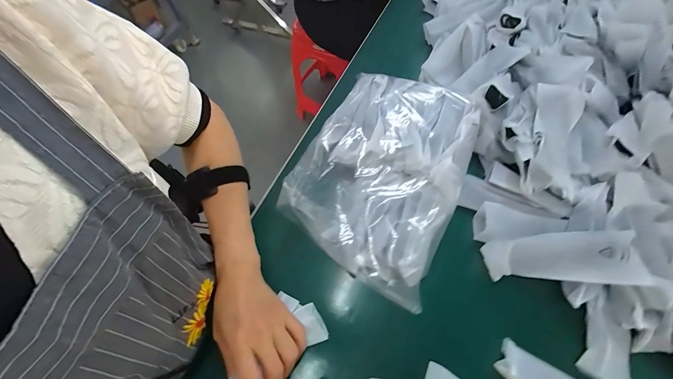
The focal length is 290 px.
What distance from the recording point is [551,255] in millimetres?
335

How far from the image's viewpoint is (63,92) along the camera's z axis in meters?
0.186

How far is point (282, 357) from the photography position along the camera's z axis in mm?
292

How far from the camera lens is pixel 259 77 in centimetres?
201.1

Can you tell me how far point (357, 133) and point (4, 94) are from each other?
304mm

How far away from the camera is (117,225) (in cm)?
20.0

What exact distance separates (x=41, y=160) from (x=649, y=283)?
0.520m

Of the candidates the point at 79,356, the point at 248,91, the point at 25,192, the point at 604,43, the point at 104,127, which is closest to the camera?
the point at 25,192

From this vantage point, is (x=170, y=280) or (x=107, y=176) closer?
(x=107, y=176)

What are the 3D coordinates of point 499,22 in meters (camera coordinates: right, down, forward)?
(0.294, -0.301, 0.515)

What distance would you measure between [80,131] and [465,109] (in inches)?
15.91

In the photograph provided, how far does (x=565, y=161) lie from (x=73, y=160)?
48.1 cm

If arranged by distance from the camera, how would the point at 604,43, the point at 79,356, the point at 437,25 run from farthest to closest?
the point at 437,25 → the point at 604,43 → the point at 79,356

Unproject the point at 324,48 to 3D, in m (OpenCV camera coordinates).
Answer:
(-0.044, -0.501, 1.016)

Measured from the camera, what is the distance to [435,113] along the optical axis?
392 millimetres

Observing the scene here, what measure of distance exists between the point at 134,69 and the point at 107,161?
9.6 cm

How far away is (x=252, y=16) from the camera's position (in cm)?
171.9

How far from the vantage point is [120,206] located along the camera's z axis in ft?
0.659

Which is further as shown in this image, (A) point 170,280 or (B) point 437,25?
(B) point 437,25

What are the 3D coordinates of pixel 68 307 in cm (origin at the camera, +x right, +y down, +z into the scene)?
(-16.1, 7.1, 17.2)

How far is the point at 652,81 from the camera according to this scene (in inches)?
15.91

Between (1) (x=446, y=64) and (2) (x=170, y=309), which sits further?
(1) (x=446, y=64)

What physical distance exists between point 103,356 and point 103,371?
0.011m
